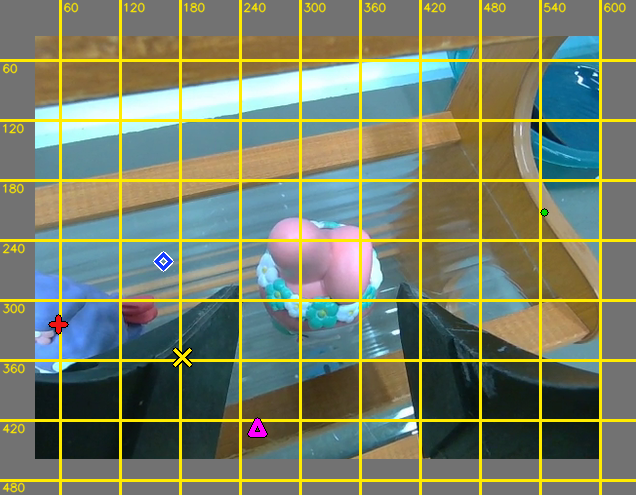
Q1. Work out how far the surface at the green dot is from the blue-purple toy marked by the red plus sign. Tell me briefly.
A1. 20.0 cm

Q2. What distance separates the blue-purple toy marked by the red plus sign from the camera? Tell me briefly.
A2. Maybe 9.5 cm.

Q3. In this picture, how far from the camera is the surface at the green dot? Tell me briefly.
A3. Looks like 18.4 cm.

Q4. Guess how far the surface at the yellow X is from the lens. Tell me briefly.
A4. Roughly 8.8 cm from the viewpoint.

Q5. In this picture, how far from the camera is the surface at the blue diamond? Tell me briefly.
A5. I'd estimate 23.5 cm.

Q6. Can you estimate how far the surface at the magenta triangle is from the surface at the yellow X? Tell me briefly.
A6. approx 7.1 cm

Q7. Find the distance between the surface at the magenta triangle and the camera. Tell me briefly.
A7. Depth: 14.3 cm.

